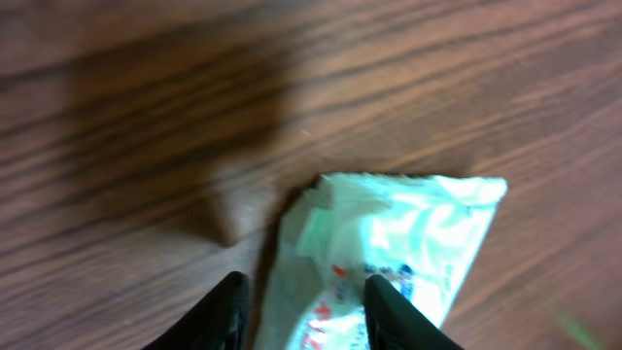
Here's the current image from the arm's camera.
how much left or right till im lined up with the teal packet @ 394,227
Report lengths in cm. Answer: right: 2.7 cm
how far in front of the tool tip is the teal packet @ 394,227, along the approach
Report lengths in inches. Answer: 0.5 in
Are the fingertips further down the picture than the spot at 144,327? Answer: no
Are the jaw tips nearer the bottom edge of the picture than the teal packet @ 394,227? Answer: yes
